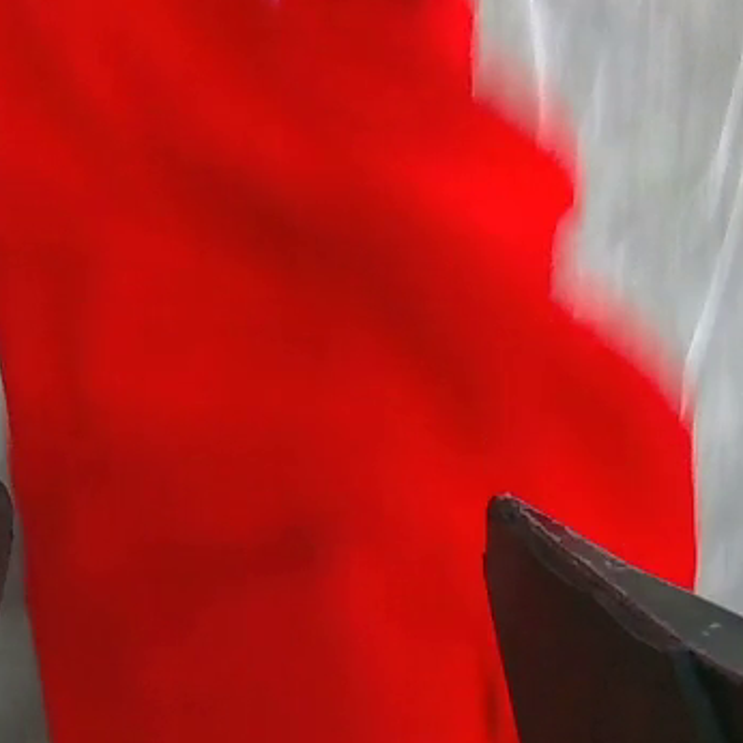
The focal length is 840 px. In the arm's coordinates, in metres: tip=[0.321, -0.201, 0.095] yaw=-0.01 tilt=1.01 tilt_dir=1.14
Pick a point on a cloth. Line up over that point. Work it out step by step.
Cloth: at (260, 239)
Spot straight below the gripper: (91, 478)
Gap right in the picture ≈ 0.044 m
Gap up in the picture ≈ 0.064 m
Picture right, in the arm's axes = (cos(yaw), sin(yaw)) = (cos(-0.01), sin(-0.01)) = (1.000, -0.010)
Picture up, in the arm's axes = (-sin(yaw), cos(yaw)) = (0.010, 1.000)
Move = gap right × picture right + gap up × picture up = 0.044 × (1.000, -0.010) + 0.064 × (0.010, 1.000) = (0.045, 0.064) m
Target = tip + move = (0.321, -0.201) + (0.045, 0.064) = (0.366, -0.137) m
Distance to move = √(0.045² + 0.064²) = 0.078 m
Lined up already (within 0.02 m)? 0.078 ≥ 0.02, so no
